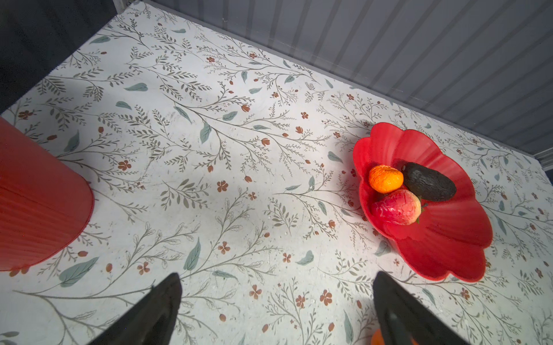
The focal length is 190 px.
Based on the photo, which is closer to the gripper's fingertips: the red flower-shaped fruit bowl located at (440, 245) or the yellow fruit located at (384, 176)?
The yellow fruit.
On screen, must the red flower-shaped fruit bowl located at (440, 245) move down or up to reach the dark oval avocado?
Up.
Which side should the gripper move toward to increase its distance from the dark oval avocado?
Left.
